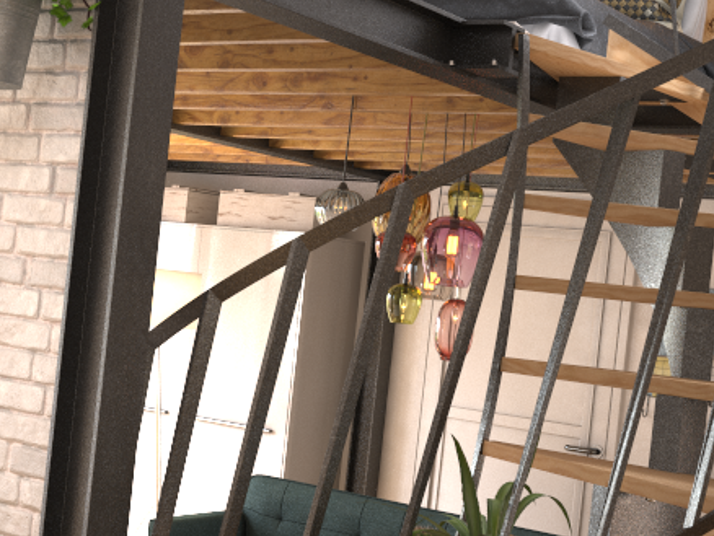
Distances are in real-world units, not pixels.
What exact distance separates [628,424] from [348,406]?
0.58m

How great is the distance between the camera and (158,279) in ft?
22.6

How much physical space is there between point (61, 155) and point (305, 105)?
7.84ft

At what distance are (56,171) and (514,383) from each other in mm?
4895

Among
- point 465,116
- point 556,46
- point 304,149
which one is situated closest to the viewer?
point 556,46

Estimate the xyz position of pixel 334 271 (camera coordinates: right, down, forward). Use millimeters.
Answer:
(-127, 19, 8163)

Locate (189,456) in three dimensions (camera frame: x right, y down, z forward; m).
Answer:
(-0.96, 1.09, 8.26)

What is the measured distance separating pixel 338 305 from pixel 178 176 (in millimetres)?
1636

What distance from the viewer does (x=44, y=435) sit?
320 centimetres

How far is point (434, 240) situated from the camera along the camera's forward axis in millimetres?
5156

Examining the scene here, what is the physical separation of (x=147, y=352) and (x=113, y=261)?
0.41m

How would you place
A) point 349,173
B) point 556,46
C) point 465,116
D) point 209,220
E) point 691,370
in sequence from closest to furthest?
point 691,370 → point 556,46 → point 465,116 → point 349,173 → point 209,220

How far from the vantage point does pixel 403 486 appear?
8146mm

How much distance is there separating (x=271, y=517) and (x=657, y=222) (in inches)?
129

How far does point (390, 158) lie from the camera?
23.9 feet

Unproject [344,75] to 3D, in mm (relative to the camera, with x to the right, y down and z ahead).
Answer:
(-44, -661, 4987)

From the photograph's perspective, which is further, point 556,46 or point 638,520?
point 556,46

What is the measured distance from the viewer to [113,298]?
300 cm

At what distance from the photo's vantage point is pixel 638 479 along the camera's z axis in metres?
3.41

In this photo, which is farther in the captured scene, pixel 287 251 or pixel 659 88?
pixel 659 88

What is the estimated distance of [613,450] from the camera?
7466mm

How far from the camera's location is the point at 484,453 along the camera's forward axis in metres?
3.93

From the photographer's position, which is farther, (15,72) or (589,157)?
(589,157)
